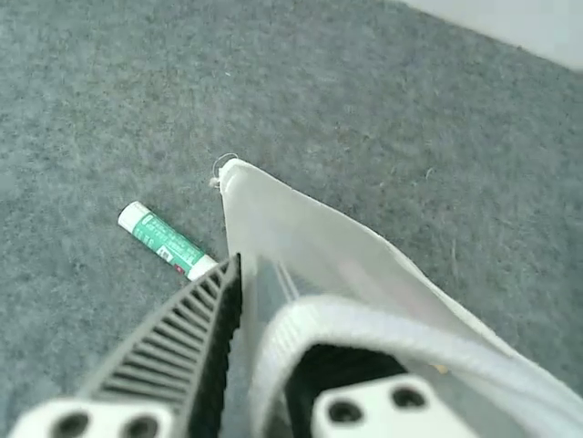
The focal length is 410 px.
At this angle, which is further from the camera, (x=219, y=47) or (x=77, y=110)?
(x=219, y=47)

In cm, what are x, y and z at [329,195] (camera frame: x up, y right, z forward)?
(1.9, 3.1, 33.0)

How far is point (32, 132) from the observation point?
1.012 ft

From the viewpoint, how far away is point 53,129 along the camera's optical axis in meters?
0.31

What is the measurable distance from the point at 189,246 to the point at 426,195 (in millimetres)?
197

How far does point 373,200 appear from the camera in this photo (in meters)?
0.34

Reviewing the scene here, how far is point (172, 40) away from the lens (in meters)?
0.35

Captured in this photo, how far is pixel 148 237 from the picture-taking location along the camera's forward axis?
0.937 feet

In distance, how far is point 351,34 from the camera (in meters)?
0.39

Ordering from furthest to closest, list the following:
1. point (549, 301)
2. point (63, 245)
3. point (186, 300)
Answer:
point (549, 301) > point (63, 245) > point (186, 300)

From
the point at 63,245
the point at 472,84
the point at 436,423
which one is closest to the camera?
the point at 436,423

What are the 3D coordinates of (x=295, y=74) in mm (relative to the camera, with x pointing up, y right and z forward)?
(128, 5, 364)

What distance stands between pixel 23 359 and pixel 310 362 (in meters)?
0.25

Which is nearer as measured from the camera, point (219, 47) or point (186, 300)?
point (186, 300)

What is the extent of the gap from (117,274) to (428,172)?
0.850ft

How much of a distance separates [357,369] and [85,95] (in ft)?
1.05

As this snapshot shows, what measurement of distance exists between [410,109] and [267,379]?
0.33m

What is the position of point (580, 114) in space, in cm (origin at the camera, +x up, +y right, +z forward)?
(10.4, 28.6, 40.6)

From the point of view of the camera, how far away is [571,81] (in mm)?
420

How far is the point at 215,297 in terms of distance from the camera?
119 millimetres

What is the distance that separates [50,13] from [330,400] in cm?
39.9

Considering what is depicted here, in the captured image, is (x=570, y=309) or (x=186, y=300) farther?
(x=570, y=309)

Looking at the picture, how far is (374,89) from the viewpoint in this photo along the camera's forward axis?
0.37 m
